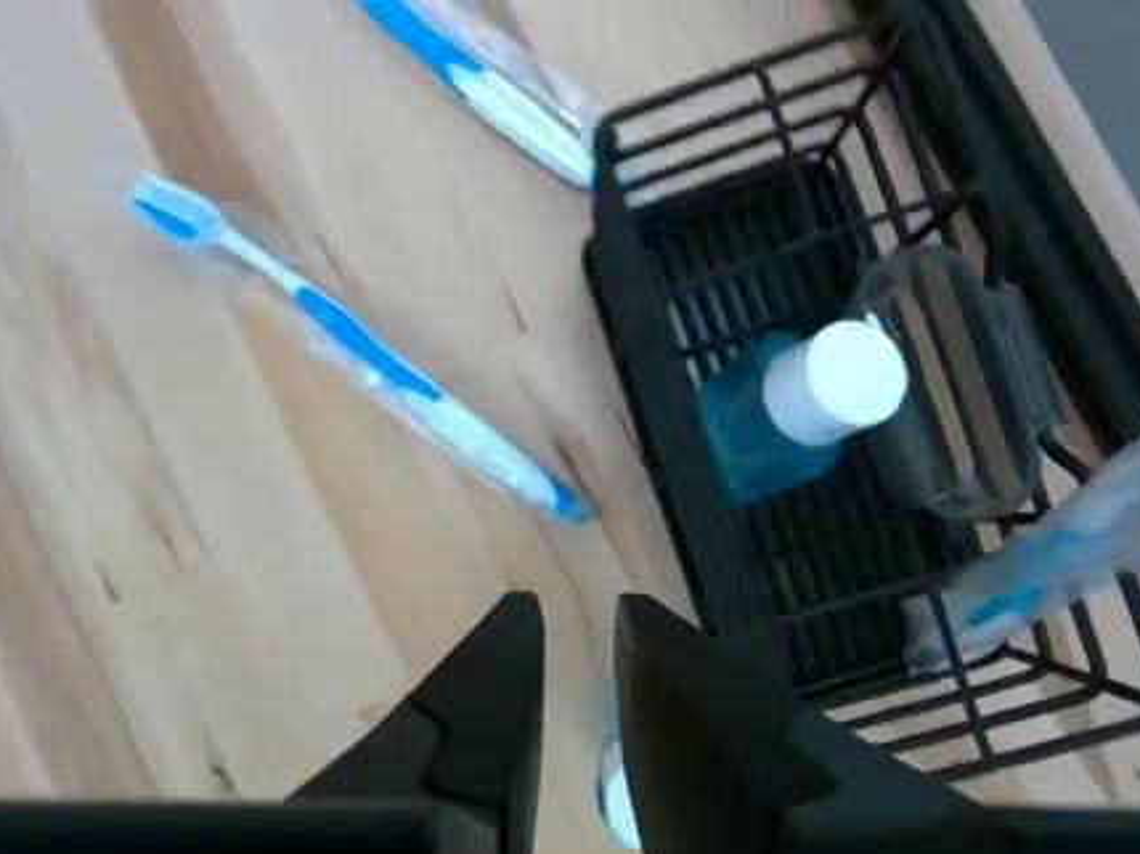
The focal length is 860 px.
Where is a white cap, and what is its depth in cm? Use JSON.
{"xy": [833, 385], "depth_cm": 17.4}
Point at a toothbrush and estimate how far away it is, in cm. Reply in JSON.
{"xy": [181, 210], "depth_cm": 27.9}
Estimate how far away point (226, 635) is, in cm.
29.1
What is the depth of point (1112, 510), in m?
0.134
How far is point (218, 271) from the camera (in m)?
0.294
